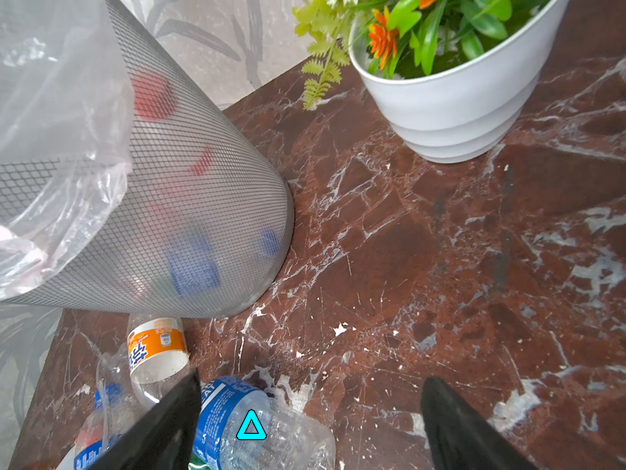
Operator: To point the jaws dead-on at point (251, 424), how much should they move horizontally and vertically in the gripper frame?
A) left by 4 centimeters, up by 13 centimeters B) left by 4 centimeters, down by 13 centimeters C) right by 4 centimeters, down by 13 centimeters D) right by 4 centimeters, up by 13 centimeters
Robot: B
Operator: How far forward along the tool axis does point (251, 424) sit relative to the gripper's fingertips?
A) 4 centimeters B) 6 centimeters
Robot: B
